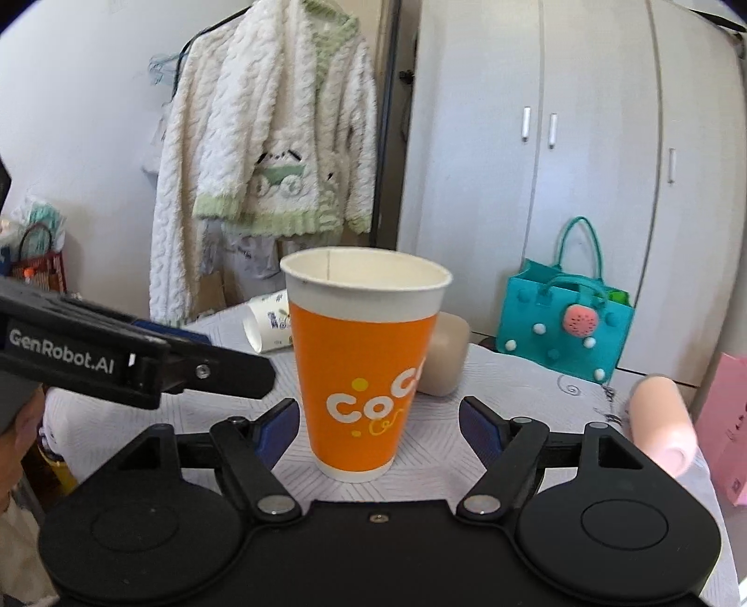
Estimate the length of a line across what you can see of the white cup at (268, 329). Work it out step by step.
Real span ≈ 5.7 cm
Edge pixels: (263, 295), (272, 350)
Apparent span = √((272 − 263)² + (350 − 295)²) = 56 px
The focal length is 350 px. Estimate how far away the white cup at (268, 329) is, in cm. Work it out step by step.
Depth = focal length × real span ÷ apparent span = 350 × 5.7 ÷ 56 = 35.6 cm
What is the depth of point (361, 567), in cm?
4.3
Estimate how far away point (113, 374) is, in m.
0.075
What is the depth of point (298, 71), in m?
0.601
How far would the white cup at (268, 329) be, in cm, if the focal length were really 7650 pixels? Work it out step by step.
Depth = focal length × real span ÷ apparent span = 7650 × 5.7 ÷ 56 = 778.7 cm
